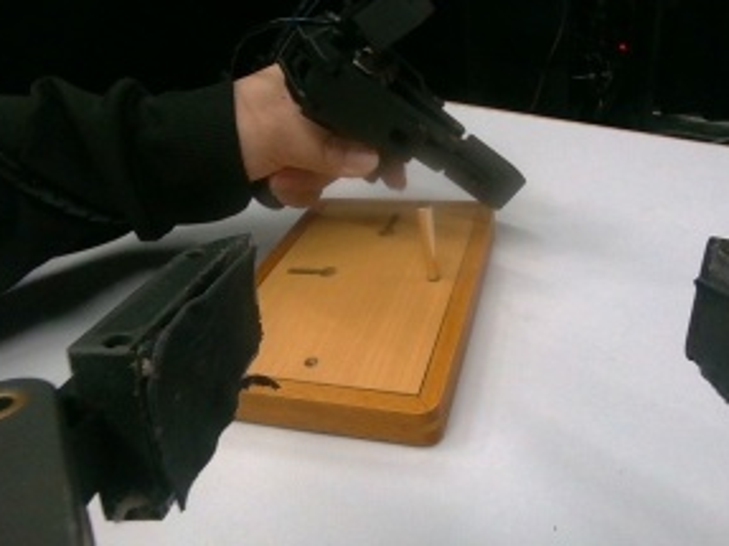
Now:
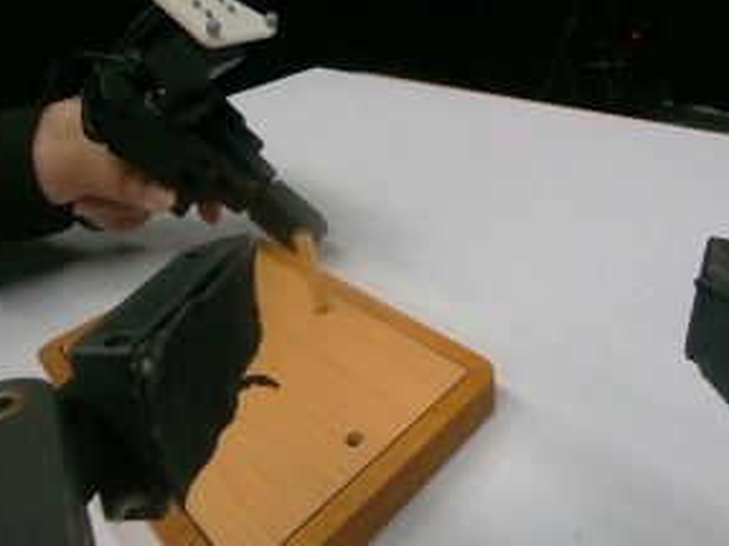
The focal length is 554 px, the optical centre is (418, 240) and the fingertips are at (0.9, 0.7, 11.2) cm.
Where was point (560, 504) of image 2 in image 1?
[537, 499]
